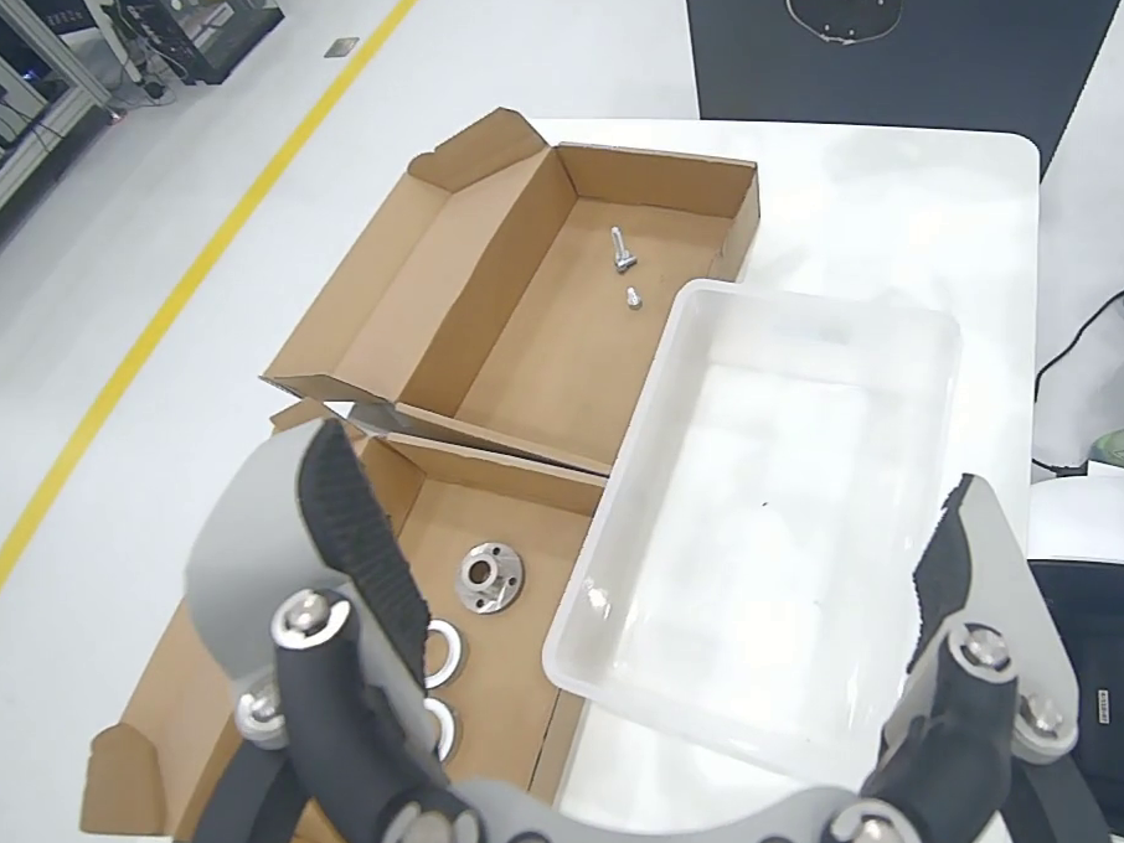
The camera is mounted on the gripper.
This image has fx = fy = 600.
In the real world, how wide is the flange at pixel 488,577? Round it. 5cm
